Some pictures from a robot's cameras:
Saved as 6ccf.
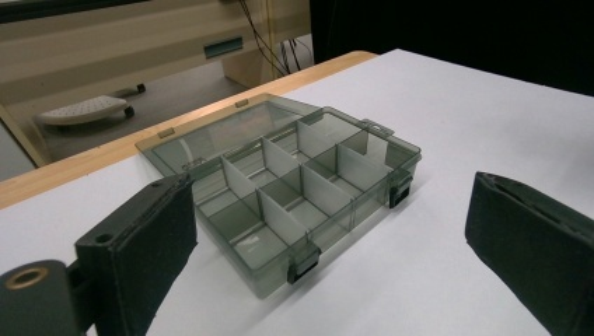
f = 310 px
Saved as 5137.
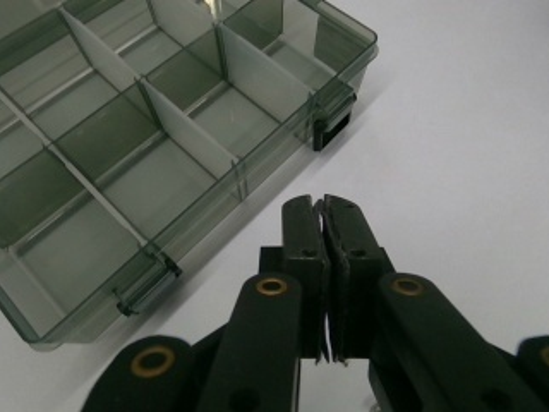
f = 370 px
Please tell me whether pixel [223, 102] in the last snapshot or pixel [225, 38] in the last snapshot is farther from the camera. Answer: Pixel [223, 102] in the last snapshot is more distant.
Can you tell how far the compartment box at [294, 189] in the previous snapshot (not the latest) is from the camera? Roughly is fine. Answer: Estimated at 29 cm.
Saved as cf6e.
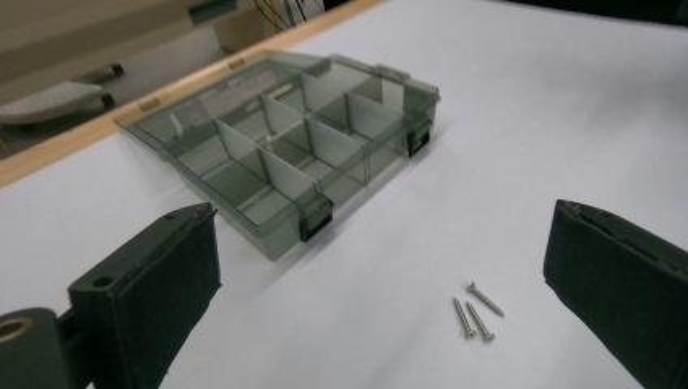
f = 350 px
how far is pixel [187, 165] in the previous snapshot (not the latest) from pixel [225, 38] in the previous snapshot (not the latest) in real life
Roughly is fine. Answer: Estimated: 7 cm.
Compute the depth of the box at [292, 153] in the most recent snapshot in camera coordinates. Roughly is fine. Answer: The camera is 29 cm from the box at [292, 153] in the most recent snapshot.
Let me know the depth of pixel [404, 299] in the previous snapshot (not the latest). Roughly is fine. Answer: Pixel [404, 299] in the previous snapshot (not the latest) sits about 7 cm away.
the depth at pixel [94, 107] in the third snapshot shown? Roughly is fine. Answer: Estimated at 160 cm.
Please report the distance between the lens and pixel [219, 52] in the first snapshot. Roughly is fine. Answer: 140 cm from the camera.
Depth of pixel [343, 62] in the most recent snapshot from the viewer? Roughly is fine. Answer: Pixel [343, 62] in the most recent snapshot sits about 36 cm away.
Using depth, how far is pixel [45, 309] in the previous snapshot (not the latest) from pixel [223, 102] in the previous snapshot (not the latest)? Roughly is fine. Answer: Looks like 14 cm.
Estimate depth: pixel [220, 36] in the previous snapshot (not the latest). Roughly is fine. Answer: 18 cm from the camera.
